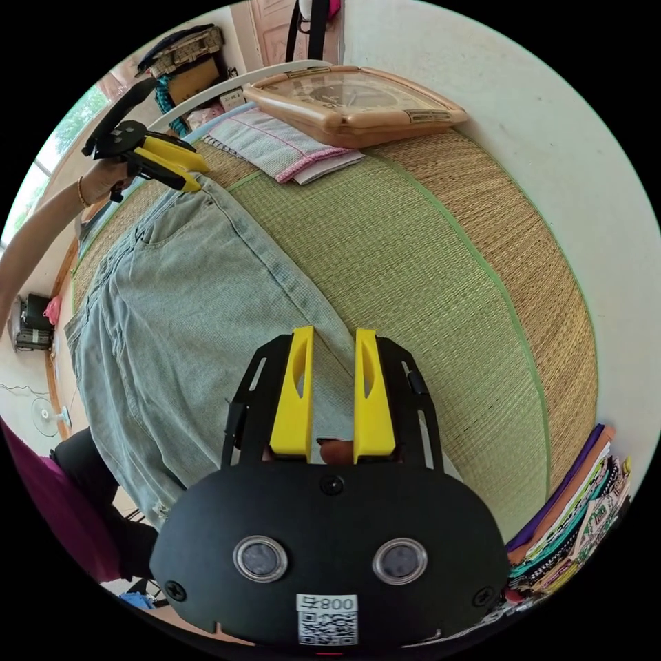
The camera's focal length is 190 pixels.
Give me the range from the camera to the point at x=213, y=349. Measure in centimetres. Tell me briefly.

The point at x=213, y=349 is at a depth of 19.0 centimetres.

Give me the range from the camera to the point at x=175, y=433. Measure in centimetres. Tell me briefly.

The point at x=175, y=433 is at a depth of 18.1 centimetres.

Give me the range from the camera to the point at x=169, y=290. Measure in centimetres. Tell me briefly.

The point at x=169, y=290 is at a depth of 18.8 centimetres.

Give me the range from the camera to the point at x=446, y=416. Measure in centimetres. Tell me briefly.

The point at x=446, y=416 is at a depth of 19.4 centimetres.

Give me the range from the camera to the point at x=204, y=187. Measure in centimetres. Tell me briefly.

The point at x=204, y=187 is at a depth of 19.0 centimetres.

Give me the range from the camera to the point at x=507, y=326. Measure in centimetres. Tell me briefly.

The point at x=507, y=326 is at a depth of 19.8 centimetres.

